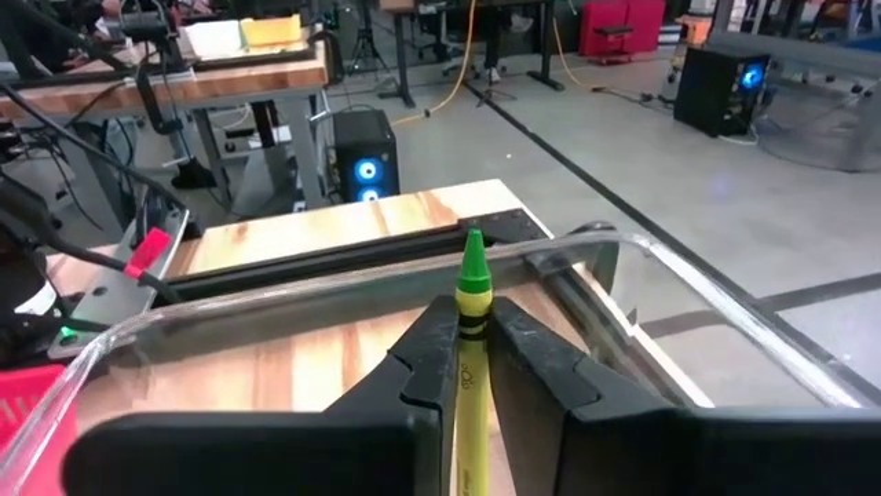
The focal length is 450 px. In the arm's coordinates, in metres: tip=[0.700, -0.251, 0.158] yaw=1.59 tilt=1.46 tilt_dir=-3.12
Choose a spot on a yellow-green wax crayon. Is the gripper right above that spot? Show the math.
Yellow-green wax crayon: pixel (470, 310)
Spot straight below the gripper: (481, 320)
Gap right in the picture: about -0.003 m
Gap up in the picture: about -0.006 m (measured in the arm's xy plane; from this camera angle, the point appears above the landing spot)
Picture right, in the arm's axes = (cos(yaw), sin(yaw)) = (cos(1.59), sin(1.59)) = (-0.019, 1.000)
Picture up, in the arm's axes = (-sin(yaw), cos(yaw)) = (-1.000, -0.019)
Move = gap right * picture right + gap up * picture up = -0.003 * (-0.019, 1.000) + (-0.006) * (-1.000, -0.019) = (0.006, -0.003) m
New position = tip + move = (0.700, -0.251) + (0.006, -0.003) = (0.706, -0.254) m
Distance to move = sqrt(0.006^2 + (-0.003)^2) = 0.007 m
Lined up (within 0.02 m)? 0.007 < 0.02, so yes
